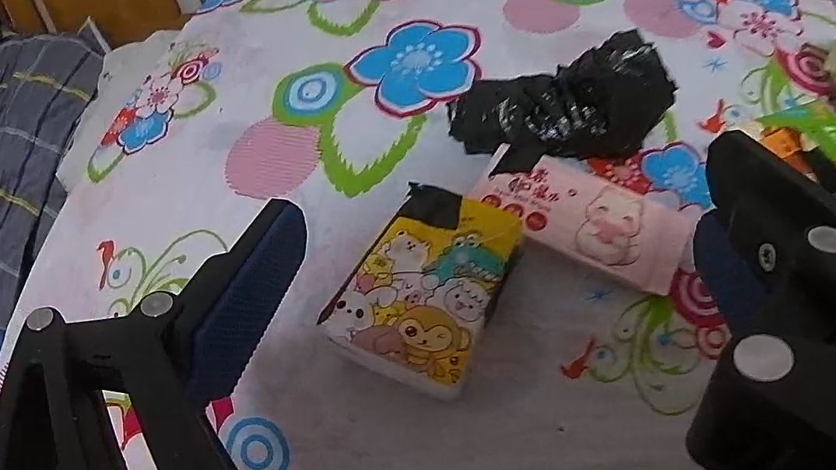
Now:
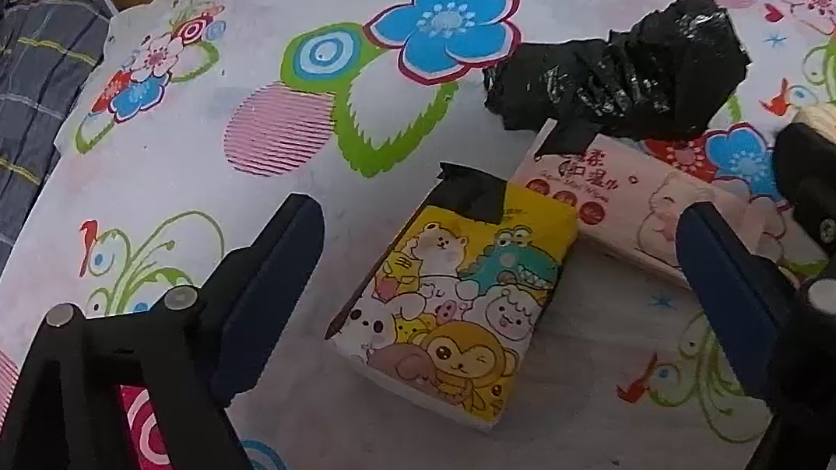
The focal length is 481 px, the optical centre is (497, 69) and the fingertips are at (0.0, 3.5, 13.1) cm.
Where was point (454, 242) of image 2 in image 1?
[420, 245]
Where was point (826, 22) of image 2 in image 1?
[767, 45]
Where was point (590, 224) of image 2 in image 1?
[534, 230]
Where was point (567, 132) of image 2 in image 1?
[517, 154]
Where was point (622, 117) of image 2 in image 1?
[564, 141]
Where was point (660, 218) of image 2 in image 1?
[595, 224]
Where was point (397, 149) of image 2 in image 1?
[374, 173]
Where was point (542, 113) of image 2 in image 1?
[497, 139]
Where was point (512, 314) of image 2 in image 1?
[466, 300]
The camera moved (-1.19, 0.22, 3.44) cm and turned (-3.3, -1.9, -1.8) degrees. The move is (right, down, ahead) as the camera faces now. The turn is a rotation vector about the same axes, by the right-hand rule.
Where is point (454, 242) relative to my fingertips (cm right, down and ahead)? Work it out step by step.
Match in image 1: (420, 245)
Lens distortion: too large to triangulate
Depth ≈ 13.6 cm
Right of the camera ≈ -1.3 cm
Down from the camera ≈ 5.1 cm
Offset = (right, down, depth) − fingertips = (-1.3, 5.1, 13.6) − (0.0, 3.5, 13.1) = (-1.3, 1.6, 0.5) cm
Between the fingers? maybe
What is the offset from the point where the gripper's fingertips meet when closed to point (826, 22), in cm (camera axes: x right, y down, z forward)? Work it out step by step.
Match in image 1: (767, 45)
Lens distortion: too large to triangulate
Depth ≈ 25.1 cm
Right of the camera ≈ 20.8 cm
Down from the camera ≈ -2.9 cm
Offset = (right, down, depth) − fingertips = (20.8, -2.9, 25.1) − (0.0, 3.5, 13.1) = (20.8, -6.4, 12.0) cm
Between the fingers? no
